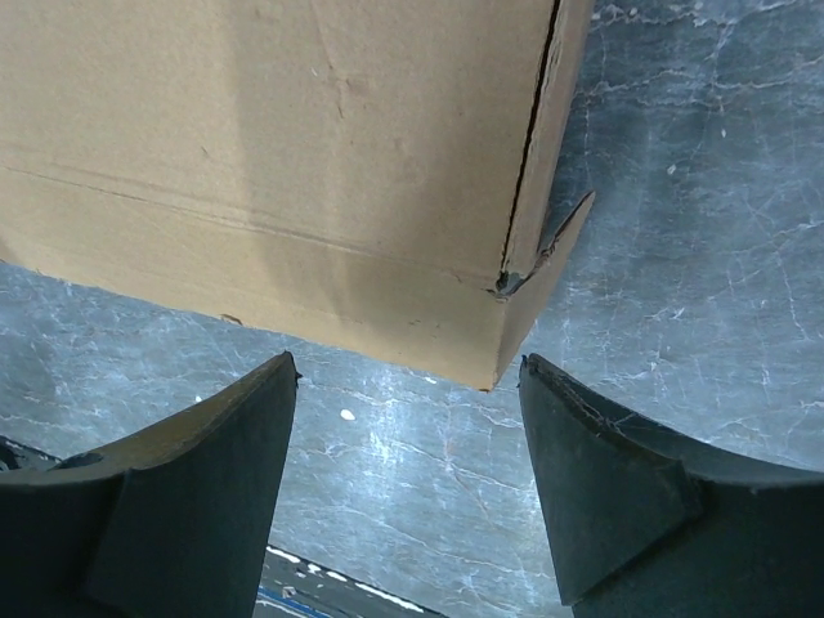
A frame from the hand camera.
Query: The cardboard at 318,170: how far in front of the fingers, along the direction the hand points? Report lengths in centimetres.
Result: 2.1 cm.
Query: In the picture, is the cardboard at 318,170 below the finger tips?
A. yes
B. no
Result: B
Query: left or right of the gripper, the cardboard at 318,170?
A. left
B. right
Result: A
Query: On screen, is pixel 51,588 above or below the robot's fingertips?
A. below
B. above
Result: A
